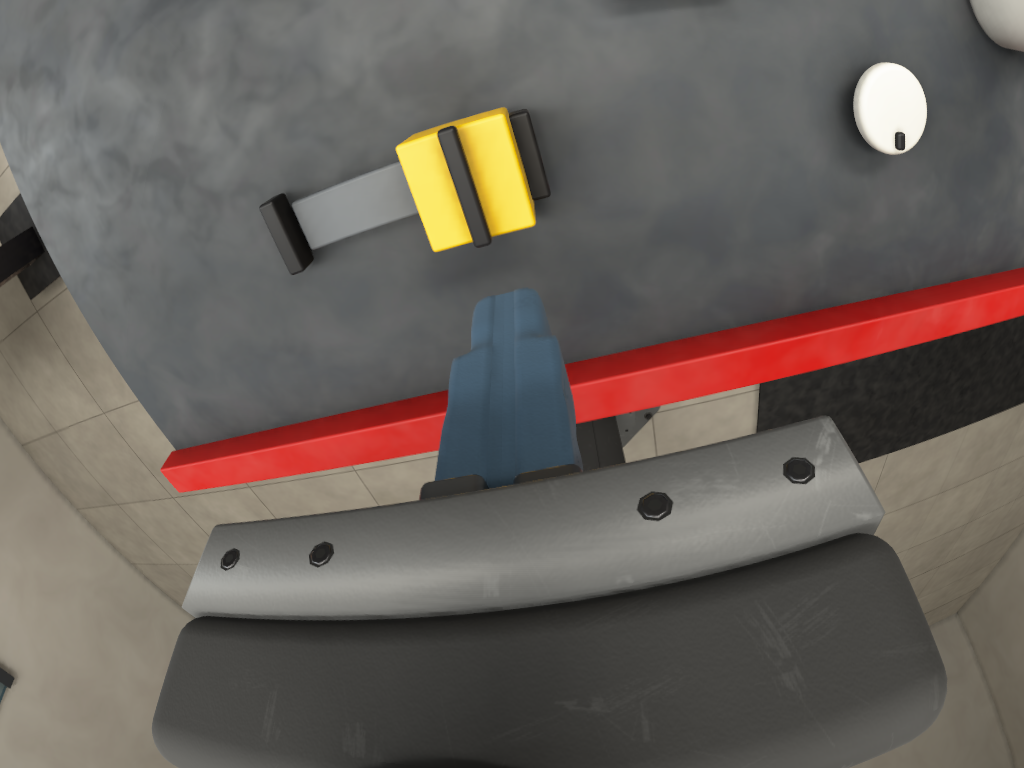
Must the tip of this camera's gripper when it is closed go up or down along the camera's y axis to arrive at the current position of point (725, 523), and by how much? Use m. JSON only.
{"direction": "down", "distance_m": 0.038}

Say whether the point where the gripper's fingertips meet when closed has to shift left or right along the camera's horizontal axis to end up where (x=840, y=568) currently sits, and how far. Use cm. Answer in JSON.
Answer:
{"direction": "right", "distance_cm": 3.7}

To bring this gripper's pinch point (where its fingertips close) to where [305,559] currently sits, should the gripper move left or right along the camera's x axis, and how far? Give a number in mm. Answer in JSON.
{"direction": "left", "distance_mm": 33}

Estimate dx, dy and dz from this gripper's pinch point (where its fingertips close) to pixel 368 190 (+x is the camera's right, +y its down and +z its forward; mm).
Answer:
(-74, -78, 77)

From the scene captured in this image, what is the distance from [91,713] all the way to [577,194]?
3283 millimetres

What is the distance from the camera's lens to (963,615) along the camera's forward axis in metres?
2.835

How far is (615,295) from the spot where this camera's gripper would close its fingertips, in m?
0.138

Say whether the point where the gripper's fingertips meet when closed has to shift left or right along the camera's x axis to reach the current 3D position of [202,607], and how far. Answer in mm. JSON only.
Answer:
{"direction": "left", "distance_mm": 53}

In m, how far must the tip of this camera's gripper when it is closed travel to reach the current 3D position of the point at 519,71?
0.137

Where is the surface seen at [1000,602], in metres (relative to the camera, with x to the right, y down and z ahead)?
(4.061, 1.816, 2.327)

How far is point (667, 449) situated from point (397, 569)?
1573mm

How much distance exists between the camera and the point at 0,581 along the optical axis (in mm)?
1323

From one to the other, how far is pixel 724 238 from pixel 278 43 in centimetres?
26.2

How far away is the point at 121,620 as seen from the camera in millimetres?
2017

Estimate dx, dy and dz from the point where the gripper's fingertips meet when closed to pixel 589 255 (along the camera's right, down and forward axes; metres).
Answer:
(0.042, -0.050, 0.107)

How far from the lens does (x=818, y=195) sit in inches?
9.05

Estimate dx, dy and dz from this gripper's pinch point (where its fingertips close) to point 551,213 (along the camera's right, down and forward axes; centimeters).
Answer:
(2.0, -6.9, 9.3)

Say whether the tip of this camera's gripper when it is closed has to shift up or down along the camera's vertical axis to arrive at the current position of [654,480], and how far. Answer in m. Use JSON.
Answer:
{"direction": "down", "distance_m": 0.034}

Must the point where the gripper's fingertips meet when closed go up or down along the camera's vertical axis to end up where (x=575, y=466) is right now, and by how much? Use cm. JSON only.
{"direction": "down", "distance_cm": 3.5}

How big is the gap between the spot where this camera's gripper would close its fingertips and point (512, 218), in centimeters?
7.2
